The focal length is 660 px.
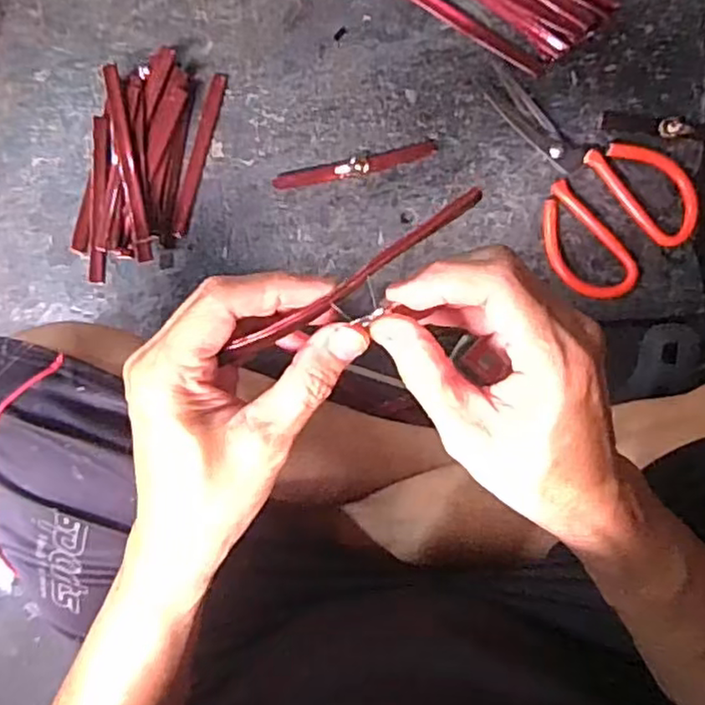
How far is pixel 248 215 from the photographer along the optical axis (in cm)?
59.9

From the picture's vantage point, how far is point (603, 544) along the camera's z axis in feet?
0.96

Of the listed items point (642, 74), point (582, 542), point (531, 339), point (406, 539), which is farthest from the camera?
point (642, 74)

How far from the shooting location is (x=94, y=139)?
23.42 inches

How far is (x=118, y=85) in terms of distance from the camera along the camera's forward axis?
0.57 meters

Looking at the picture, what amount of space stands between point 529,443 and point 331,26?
0.47m

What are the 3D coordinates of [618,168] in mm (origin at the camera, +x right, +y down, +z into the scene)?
(227, -156, 572)

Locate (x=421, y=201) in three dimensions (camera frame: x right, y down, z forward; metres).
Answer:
(0.061, -0.132, 0.588)

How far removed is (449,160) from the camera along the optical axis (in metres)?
0.59

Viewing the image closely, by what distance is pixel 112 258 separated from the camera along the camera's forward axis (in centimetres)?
59.7

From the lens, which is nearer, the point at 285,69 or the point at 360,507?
the point at 360,507

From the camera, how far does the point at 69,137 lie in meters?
0.61

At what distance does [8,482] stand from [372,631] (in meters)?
0.25

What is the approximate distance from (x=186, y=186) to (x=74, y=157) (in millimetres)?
107

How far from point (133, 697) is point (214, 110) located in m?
0.48

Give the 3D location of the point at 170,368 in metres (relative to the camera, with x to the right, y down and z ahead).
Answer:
(-0.073, 0.007, 0.263)

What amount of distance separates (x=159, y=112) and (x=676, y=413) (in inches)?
18.84

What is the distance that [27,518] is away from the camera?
0.41 meters

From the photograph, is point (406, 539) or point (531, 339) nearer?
point (531, 339)

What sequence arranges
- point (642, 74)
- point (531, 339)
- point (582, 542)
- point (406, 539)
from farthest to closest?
point (642, 74) → point (406, 539) → point (582, 542) → point (531, 339)

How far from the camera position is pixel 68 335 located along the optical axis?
43.9 cm

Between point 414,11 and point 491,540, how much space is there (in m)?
0.45
